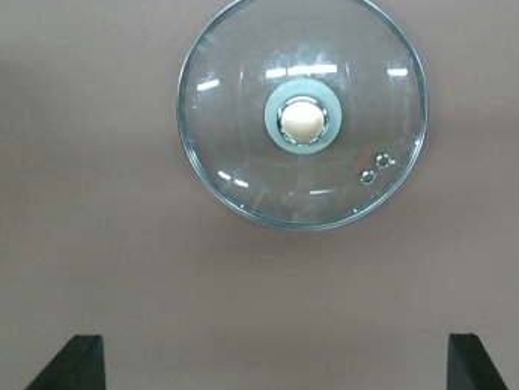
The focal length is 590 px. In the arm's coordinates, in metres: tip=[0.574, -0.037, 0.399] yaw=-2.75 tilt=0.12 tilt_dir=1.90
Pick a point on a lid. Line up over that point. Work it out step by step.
Lid: pixel (301, 112)
Going straight down, the gripper lands at: (306, 109)
Error right in the picture ≈ -0.004 m
Error up in the picture ≈ -0.003 m
Picture right, in the arm's axes = (cos(yaw), sin(yaw)) = (cos(-2.75), sin(-2.75)) = (-0.924, -0.382)
Picture up, in the arm's axes = (-sin(yaw), cos(yaw)) = (0.382, -0.924)
Move = error right * picture right + error up * picture up = -0.004 * (-0.924, -0.382) + (-0.003) * (0.382, -0.924) = (0.003, 0.004) m
Goal = tip + move = (0.574, -0.037) + (0.003, 0.004) = (0.577, -0.033) m
Distance to move = sqrt(0.003^2 + 0.004^2) = 0.005 m
Lined up already (within 0.02 m)? 0.005 < 0.02, so yes
